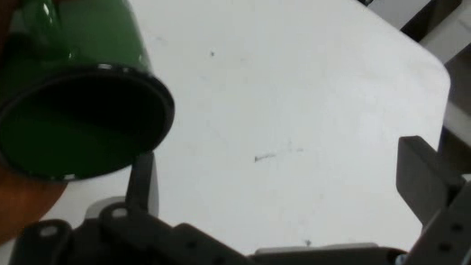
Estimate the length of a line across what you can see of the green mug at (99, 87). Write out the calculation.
Actual size ≈ 8.7 cm
Endpoints: (1, 57), (173, 110)
Size in pixels = sqrt((173 - 1)^2 + (110 - 57)^2) = 180 px
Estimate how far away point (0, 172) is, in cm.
31.6
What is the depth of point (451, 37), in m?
1.143
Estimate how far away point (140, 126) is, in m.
0.307
